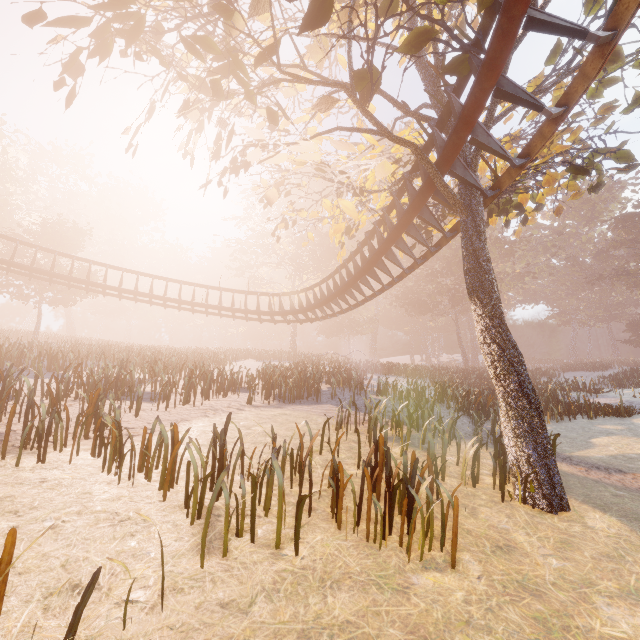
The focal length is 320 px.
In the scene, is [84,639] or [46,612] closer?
[84,639]

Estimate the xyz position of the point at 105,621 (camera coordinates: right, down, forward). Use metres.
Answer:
(-1.87, 2.62, 2.78)

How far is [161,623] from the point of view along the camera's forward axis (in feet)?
9.23

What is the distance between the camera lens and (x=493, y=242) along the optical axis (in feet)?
148

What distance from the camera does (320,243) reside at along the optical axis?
36062 millimetres

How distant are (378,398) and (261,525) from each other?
11.9 m

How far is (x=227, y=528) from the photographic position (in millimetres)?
3744

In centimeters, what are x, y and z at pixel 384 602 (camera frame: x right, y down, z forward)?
(66, 289, 328)

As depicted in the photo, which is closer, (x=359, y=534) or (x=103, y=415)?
(x=359, y=534)

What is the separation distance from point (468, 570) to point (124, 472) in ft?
18.0

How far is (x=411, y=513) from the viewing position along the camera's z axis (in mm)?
4500

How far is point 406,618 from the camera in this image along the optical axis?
3.10m

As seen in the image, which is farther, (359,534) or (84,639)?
(359,534)

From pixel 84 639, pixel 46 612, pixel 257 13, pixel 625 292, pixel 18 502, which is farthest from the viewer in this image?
pixel 625 292

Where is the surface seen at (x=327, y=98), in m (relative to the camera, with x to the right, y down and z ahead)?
(0.14, -4.27, 6.18)

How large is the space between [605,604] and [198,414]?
9102mm

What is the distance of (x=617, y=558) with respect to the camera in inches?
172

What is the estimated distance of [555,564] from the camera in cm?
413

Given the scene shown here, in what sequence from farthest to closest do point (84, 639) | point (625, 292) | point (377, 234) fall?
point (625, 292)
point (377, 234)
point (84, 639)

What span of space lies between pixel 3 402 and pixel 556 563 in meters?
10.9

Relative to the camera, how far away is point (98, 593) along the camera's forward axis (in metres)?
3.06

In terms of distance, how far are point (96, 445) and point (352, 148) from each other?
25.5ft

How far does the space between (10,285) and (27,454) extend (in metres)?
28.9
